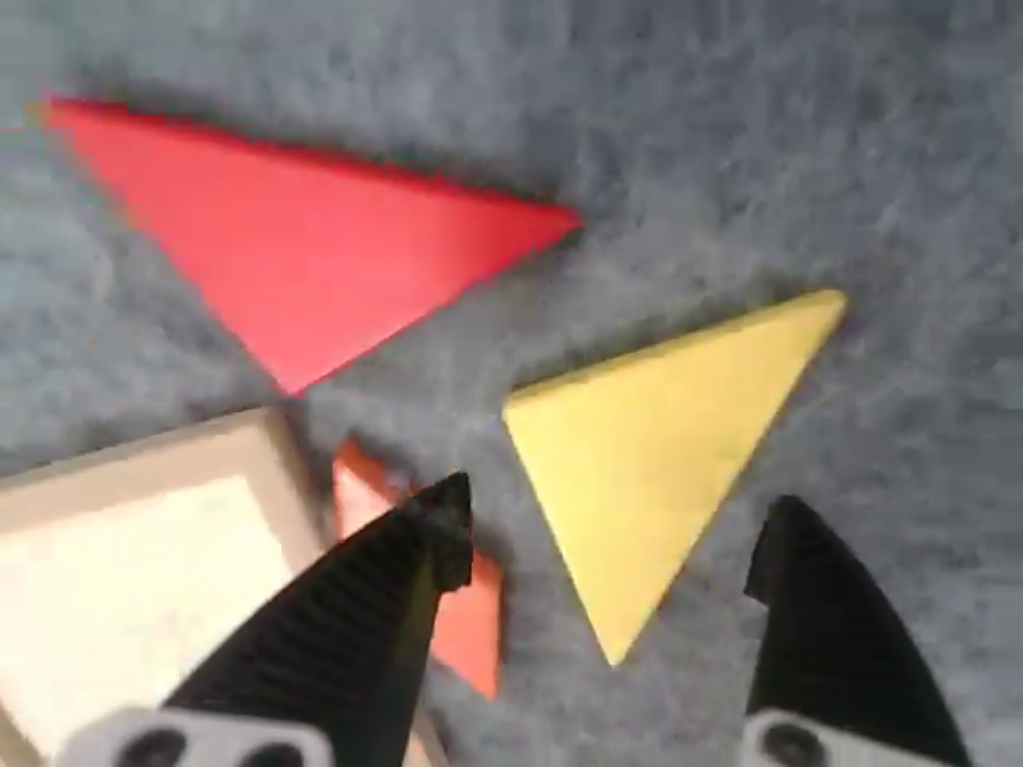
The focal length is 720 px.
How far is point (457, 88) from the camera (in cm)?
13.0
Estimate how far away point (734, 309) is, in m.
0.143
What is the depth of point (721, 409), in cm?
14.3
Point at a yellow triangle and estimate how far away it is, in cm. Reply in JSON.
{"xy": [664, 440], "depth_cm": 14.7}
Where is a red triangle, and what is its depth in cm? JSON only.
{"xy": [304, 240], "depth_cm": 13.4}
